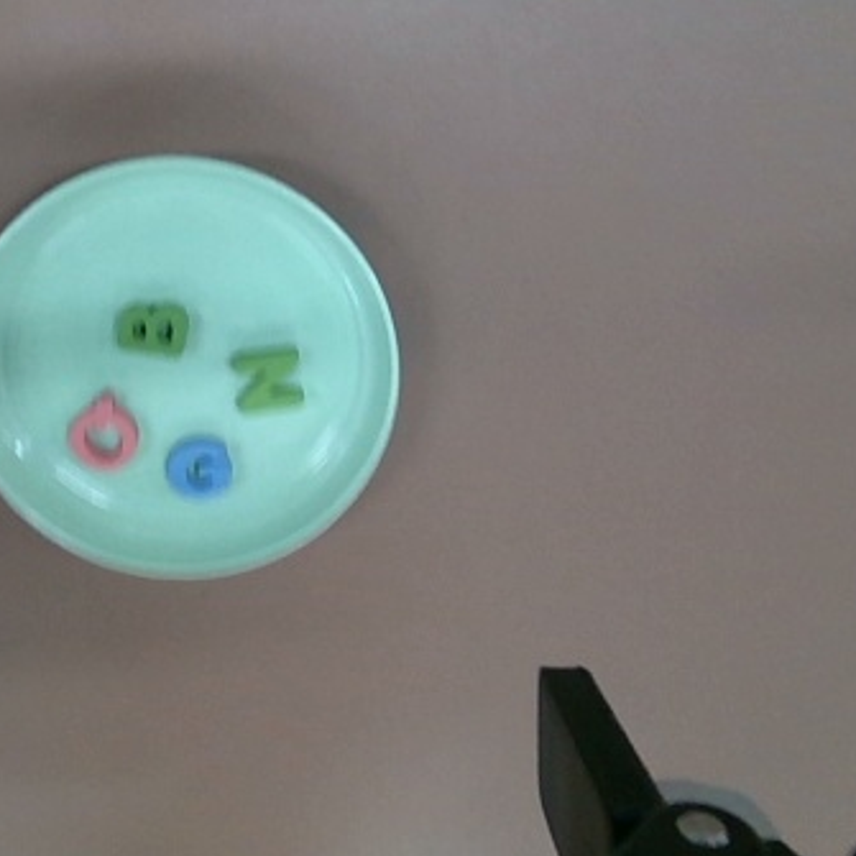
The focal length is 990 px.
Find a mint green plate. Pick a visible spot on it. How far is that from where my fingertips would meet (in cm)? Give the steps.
Where the fingertips would meet: at (247, 688), depth: about 16.4 cm
Mint green plate: at (180, 338), depth: about 46.0 cm
Forward = object depth - fingertip depth = 46.0 - 16.4 = 29.6 cm
Right of the fingertips: about -5.1 cm
Down from the fingertips: about -5.5 cm
Total distance = sqrt(forward^2 + right^2 + down^2) = sqrt(29.6^2 + (-5.1)^2 + (-5.5)^2) = 30.5 cm
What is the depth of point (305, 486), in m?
0.48
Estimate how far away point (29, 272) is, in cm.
44.7
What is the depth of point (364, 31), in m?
0.43
